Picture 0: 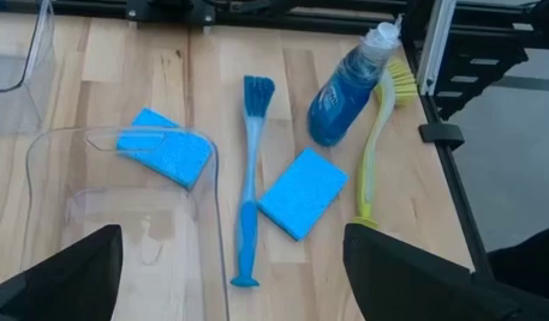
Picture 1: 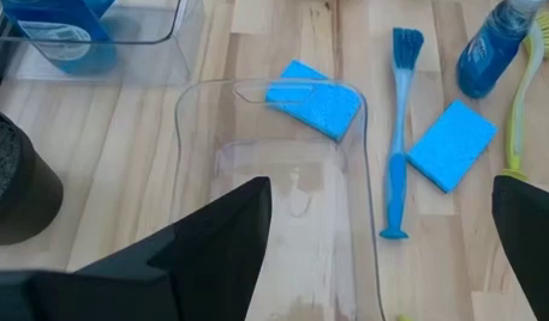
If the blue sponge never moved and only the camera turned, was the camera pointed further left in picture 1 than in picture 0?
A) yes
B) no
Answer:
A)
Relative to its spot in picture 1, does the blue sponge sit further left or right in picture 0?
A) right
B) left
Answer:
B)
